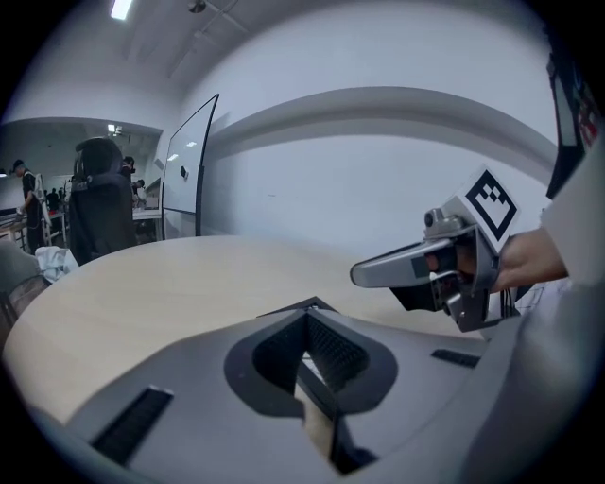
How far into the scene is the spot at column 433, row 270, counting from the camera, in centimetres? approximately 9.7 cm
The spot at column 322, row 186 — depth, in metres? approximately 0.716 m
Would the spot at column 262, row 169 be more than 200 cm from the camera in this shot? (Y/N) N
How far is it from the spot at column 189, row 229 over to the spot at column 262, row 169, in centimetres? approximately 154.3 cm
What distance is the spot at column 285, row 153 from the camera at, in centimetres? approximately 80.1 cm
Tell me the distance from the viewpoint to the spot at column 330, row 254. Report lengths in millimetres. approximately 602 mm
